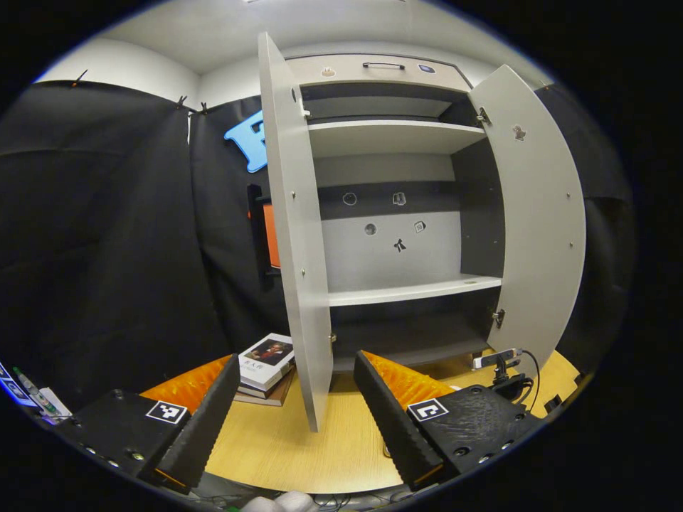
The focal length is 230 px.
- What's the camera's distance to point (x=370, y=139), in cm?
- roughly 53.8 cm
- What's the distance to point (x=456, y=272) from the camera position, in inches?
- roughly 28.4 in
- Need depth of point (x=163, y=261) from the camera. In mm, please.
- roughly 672 mm
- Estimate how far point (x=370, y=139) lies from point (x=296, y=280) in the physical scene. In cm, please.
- roughly 50.9 cm
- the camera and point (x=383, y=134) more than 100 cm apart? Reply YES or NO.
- NO
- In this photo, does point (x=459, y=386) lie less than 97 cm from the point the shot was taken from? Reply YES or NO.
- YES
